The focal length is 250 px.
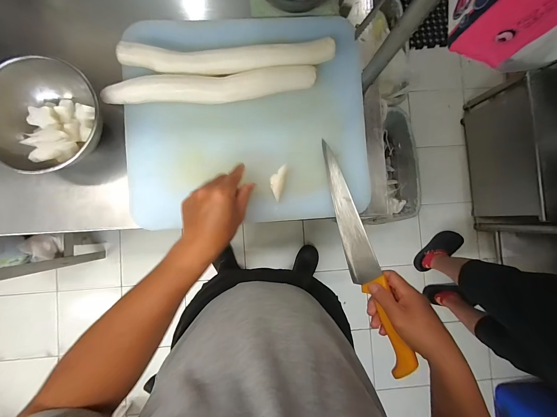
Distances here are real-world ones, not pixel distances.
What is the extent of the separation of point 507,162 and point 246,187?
1311mm

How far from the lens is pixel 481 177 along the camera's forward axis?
127.6cm

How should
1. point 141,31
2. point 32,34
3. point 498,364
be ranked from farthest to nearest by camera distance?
point 498,364 → point 32,34 → point 141,31

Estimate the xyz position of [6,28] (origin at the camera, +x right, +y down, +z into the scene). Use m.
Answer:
(-0.567, -0.375, 0.527)

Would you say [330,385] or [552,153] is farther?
[552,153]

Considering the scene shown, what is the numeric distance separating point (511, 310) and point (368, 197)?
803mm

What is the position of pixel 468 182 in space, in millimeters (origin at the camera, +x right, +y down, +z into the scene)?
(1029, -142, 1370)

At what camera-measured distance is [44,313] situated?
1.294 metres

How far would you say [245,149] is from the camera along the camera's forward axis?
430 millimetres

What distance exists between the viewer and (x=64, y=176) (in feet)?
1.422

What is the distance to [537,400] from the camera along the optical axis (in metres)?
1.091

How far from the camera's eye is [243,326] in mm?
298

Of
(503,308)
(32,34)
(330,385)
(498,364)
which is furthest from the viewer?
(498,364)

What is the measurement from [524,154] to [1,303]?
2.457 meters

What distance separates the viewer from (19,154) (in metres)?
0.381

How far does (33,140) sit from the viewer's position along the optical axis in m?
0.386

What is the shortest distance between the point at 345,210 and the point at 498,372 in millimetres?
1588

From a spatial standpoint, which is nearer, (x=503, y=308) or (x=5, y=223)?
(x=5, y=223)

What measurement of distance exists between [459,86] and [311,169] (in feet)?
4.599

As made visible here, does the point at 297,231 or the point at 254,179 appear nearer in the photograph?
the point at 254,179

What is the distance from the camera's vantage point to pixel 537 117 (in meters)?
0.976

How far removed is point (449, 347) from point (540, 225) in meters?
1.109

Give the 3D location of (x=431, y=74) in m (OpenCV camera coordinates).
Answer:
(0.825, -0.721, 1.363)
